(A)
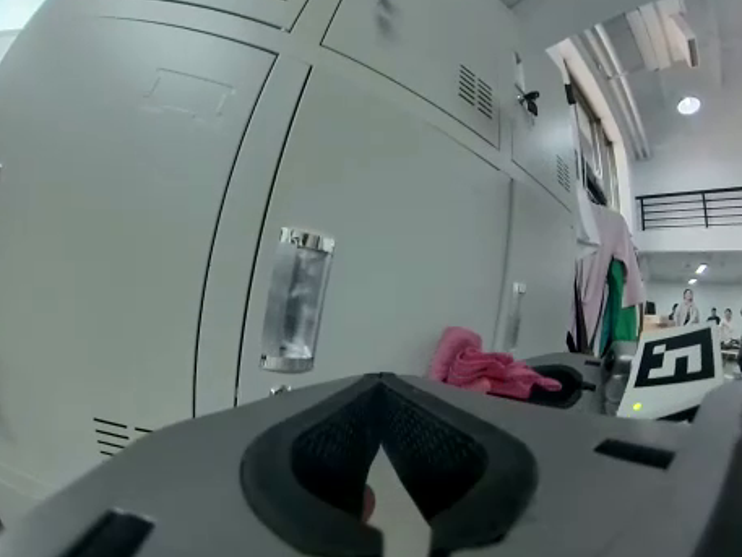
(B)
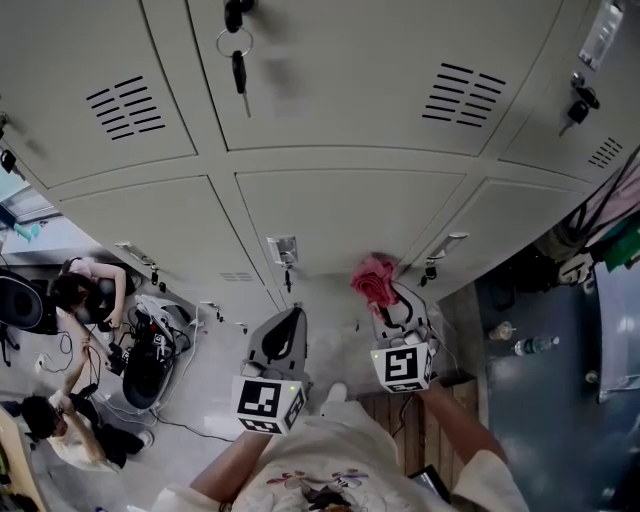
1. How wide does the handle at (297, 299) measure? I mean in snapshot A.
4.3 cm
